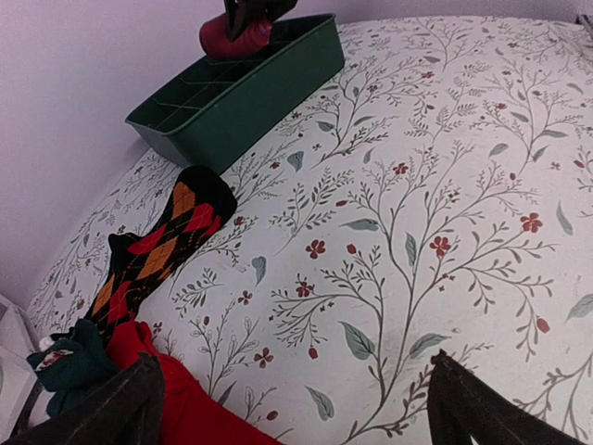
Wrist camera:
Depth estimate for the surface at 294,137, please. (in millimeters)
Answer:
361mm
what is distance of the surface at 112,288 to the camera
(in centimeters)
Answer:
29.3cm
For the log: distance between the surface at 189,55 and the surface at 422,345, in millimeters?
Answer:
665mm
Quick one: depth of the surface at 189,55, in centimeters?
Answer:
58.6cm
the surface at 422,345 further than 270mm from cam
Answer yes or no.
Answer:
No
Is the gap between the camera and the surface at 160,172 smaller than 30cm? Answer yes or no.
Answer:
No
